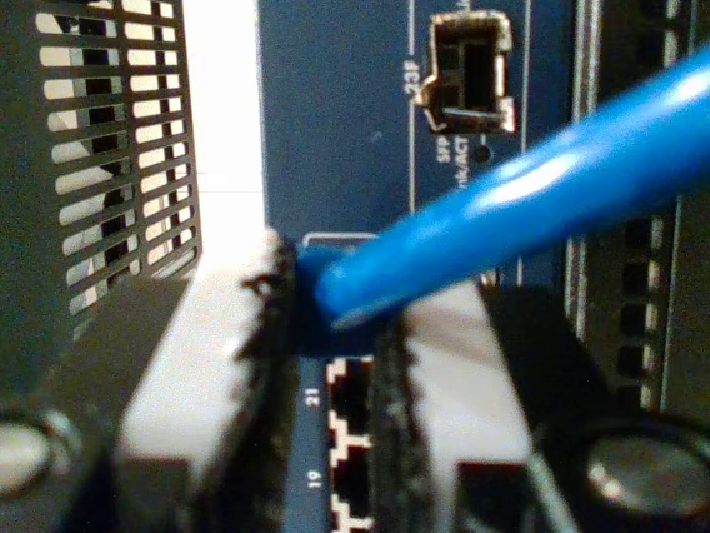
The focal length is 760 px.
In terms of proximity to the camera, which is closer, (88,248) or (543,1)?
(543,1)

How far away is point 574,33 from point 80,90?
0.323 m

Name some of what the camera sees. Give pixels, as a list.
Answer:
- cable [535,193]

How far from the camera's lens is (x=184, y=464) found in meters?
0.062

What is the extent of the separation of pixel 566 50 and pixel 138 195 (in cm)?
36.5

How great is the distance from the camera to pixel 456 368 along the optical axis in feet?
0.245

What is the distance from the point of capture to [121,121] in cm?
41.5

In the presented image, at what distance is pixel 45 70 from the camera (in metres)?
0.337

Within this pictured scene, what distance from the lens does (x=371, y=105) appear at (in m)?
0.110

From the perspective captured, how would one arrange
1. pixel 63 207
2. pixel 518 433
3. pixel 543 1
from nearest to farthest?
1. pixel 518 433
2. pixel 543 1
3. pixel 63 207

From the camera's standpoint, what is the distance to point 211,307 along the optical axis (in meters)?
0.084

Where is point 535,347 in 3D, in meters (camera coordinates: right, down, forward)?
(0.019, 0.008, 0.079)

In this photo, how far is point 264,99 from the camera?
11.2 cm

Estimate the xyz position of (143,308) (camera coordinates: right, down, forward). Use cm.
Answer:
(-2.3, 0.5, 8.5)

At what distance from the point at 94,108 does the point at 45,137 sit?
0.149 feet

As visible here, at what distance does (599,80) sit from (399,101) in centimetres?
2.7

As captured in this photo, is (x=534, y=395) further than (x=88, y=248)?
No

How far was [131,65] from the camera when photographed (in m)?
0.431
